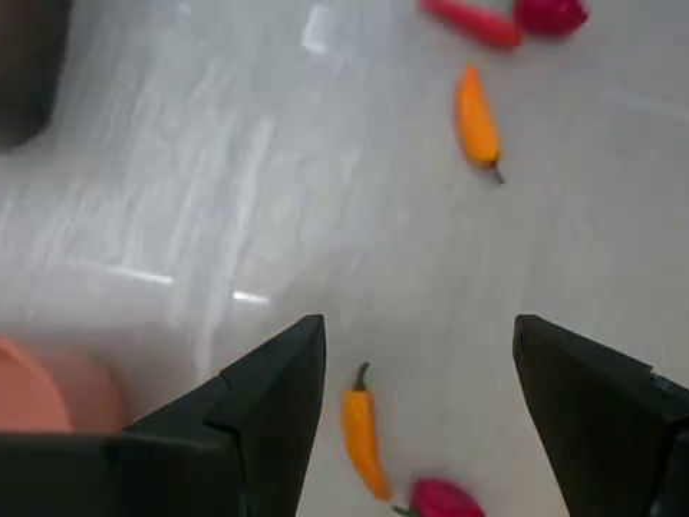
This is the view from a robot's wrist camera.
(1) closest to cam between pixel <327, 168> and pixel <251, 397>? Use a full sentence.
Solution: Between pixel <327, 168> and pixel <251, 397>, the one that comes first in depth is pixel <251, 397>.
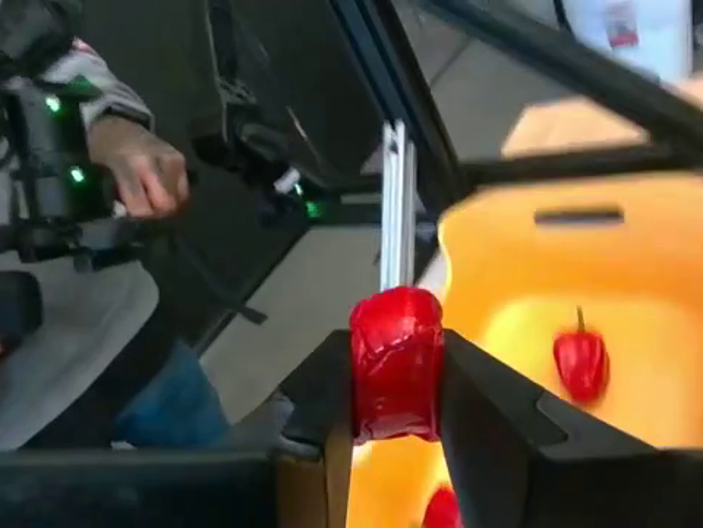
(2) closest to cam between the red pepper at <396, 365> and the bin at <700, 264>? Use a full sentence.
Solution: Between the red pepper at <396, 365> and the bin at <700, 264>, the one that comes first in depth is the red pepper.
